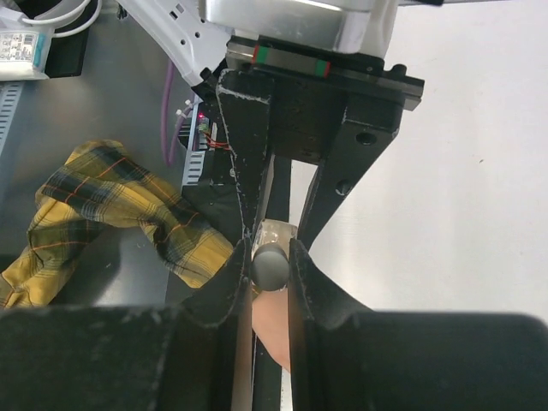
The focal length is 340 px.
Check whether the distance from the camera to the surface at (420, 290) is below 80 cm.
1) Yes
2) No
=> 1
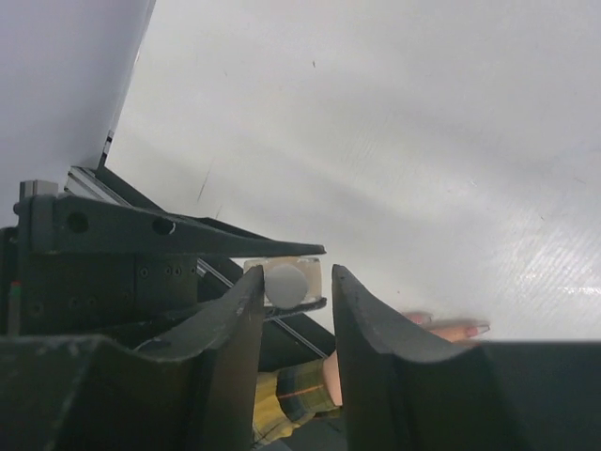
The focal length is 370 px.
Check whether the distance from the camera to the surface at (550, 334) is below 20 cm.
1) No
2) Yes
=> 1
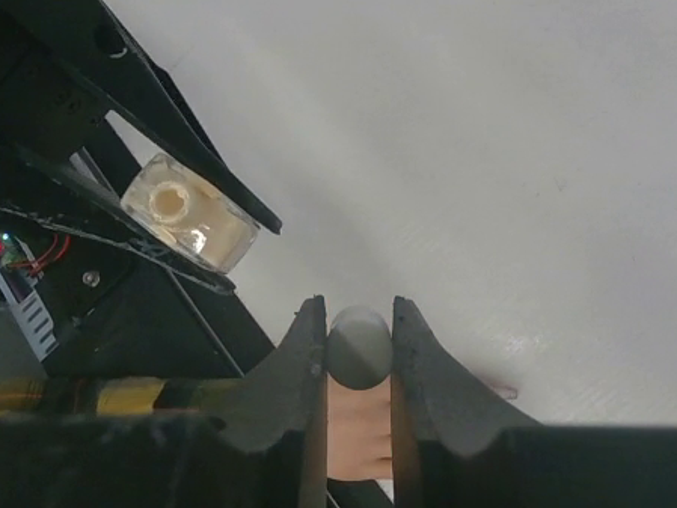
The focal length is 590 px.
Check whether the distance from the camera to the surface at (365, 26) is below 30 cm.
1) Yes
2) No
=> 2
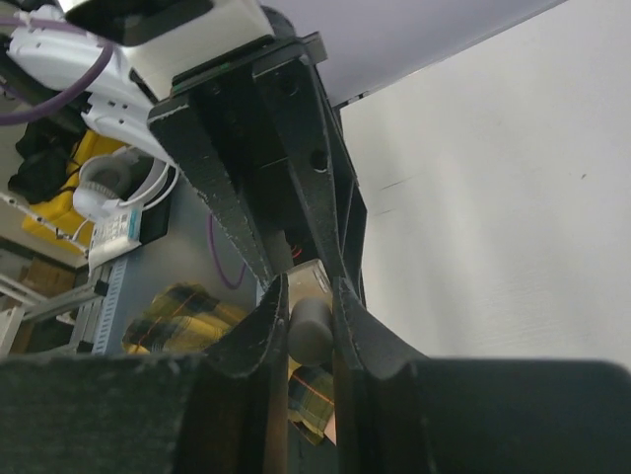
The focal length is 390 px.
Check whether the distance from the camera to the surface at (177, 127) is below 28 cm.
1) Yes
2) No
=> 1
